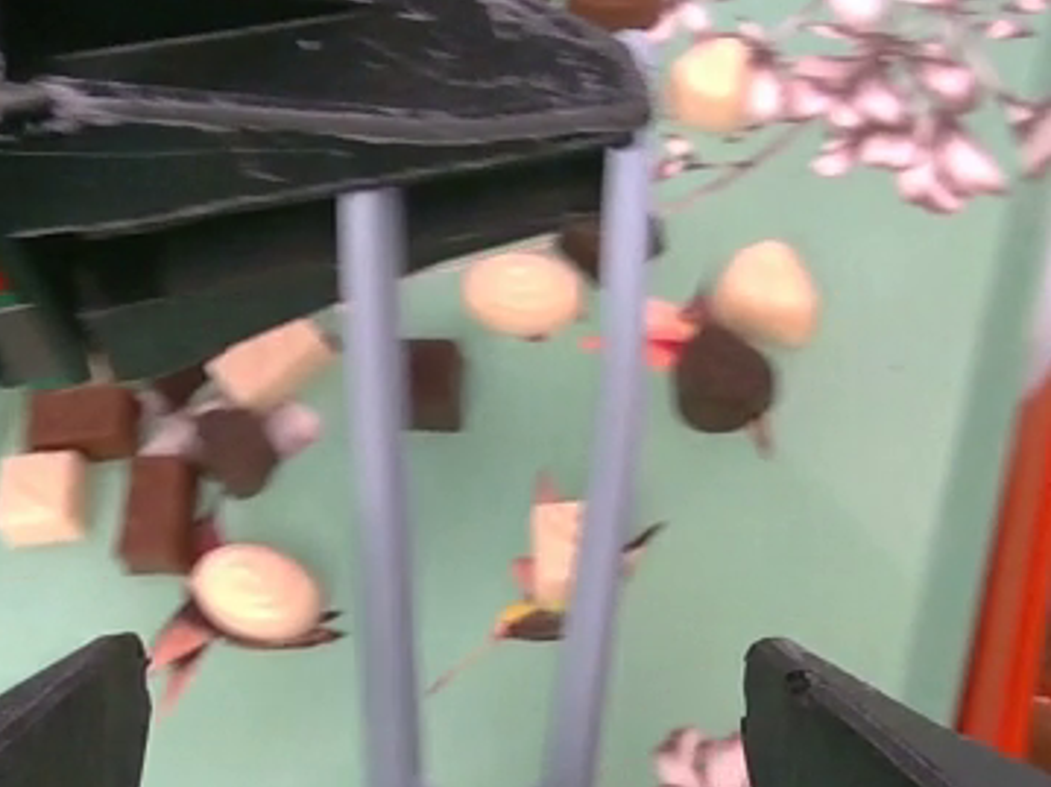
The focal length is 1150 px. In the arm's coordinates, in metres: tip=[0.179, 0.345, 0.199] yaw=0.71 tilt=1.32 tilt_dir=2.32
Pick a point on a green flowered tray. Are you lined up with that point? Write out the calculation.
Green flowered tray: at (914, 1)
Going straight down, the gripper lands at: (439, 665)
Error right in the picture ~ 0.146 m
Error up in the picture ~ 0.291 m
Picture right, in the arm's axes = (cos(yaw), sin(yaw)) = (cos(0.71), sin(0.71)) = (0.758, 0.652)
Picture up, in the arm's axes = (-sin(yaw), cos(yaw)) = (-0.652, 0.758)
Move = error right * picture right + error up * picture up = 0.146 * (0.758, 0.652) + 0.291 * (-0.652, 0.758) = (-0.079, 0.316) m
New position = tip + move = (0.179, 0.345) + (-0.079, 0.316) = (0.100, 0.661) m
Distance to move = sqrt((-0.079)**2 + 0.316**2) = 0.326 m
Lined up (within 0.02 m)? 0.326 >= 0.02, so no
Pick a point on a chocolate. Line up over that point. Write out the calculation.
Chocolate: at (89, 419)
Going straight down, the gripper lands at: (439, 665)
Error right in the picture ~ -0.131 m
Error up in the picture ~ 0.133 m
Picture right, in the arm's axes = (cos(yaw), sin(yaw)) = (cos(0.71), sin(0.71)) = (0.758, 0.652)
Picture up, in the arm's axes = (-sin(yaw), cos(yaw)) = (-0.652, 0.758)
Move = error right * picture right + error up * picture up = -0.131 * (0.758, 0.652) + 0.133 * (-0.652, 0.758) = (-0.186, 0.015) m
New position = tip + move = (0.179, 0.345) + (-0.186, 0.015) = (-0.007, 0.360) m
Distance to move = sqrt((-0.186)**2 + 0.015**2) = 0.187 m
Already lined up (within 0.02 m)? 0.187 >= 0.02, so no
